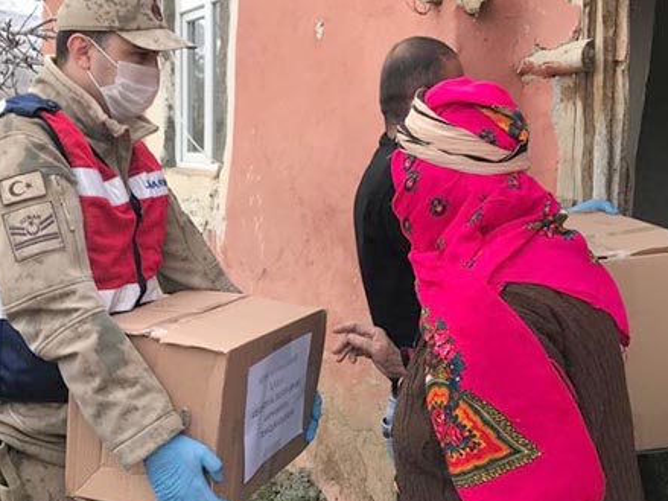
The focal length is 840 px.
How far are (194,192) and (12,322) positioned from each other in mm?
3520

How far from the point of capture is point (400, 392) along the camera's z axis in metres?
1.78

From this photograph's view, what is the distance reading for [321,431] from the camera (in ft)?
13.1

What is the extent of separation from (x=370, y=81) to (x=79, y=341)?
6.72 ft

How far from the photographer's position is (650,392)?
2.19 m

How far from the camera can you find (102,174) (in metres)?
2.11

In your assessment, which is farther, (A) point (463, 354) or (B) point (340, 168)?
(B) point (340, 168)

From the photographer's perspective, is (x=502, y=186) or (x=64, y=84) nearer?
(x=502, y=186)

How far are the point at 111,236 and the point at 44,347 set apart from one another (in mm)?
399

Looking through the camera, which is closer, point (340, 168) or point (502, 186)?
point (502, 186)

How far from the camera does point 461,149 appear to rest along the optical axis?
1.68 meters

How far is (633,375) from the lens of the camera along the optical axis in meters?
2.17

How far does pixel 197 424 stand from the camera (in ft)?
6.07

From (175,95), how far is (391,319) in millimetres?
3784

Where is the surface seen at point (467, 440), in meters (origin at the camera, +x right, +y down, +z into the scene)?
(0.25, 0.35, 1.55)

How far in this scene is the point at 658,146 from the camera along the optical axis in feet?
16.0

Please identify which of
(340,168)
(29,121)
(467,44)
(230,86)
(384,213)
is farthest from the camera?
(230,86)

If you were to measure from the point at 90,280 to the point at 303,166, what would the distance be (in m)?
2.22

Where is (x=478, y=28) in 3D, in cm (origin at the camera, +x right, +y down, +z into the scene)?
(51, -78, 301)

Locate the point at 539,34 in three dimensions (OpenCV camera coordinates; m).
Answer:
(0.71, -0.74, 2.95)

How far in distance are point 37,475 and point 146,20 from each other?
123cm

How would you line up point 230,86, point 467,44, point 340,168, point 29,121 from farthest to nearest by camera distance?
point 230,86 > point 340,168 > point 467,44 > point 29,121

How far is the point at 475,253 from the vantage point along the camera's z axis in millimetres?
1637
